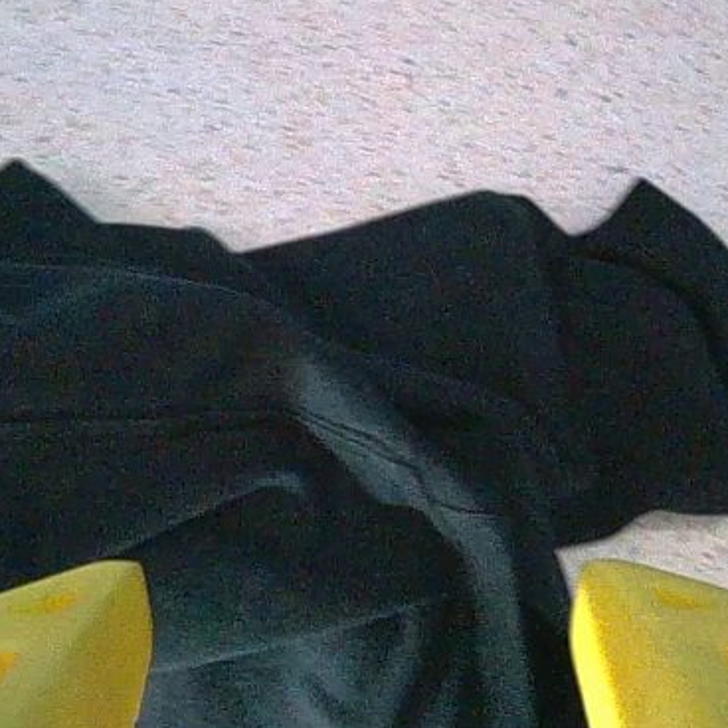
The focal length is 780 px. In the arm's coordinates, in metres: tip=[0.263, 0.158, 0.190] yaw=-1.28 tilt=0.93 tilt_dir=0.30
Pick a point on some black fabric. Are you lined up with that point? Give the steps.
Black fabric: pixel (343, 438)
Going straight down, the gripper lands at: (369, 657)
Error right in the picture ~ -0.006 m
Error up in the picture ~ 0.055 m
Picture right, in the arm's axes = (cos(yaw), sin(yaw)) = (cos(-1.28), sin(-1.28)) = (0.287, -0.958)
Picture up, in the arm's axes = (-sin(yaw), cos(yaw)) = (0.958, 0.287)
Move = error right * picture right + error up * picture up = -0.006 * (0.287, -0.958) + 0.055 * (0.958, 0.287) = (0.051, 0.022) m
New position = tip + move = (0.263, 0.158) + (0.051, 0.022) = (0.314, 0.180) m
Length of the move = sqrt(0.051**2 + 0.022**2) = 0.056 m
Lined up (within 0.02 m)? 0.056 >= 0.02, so no
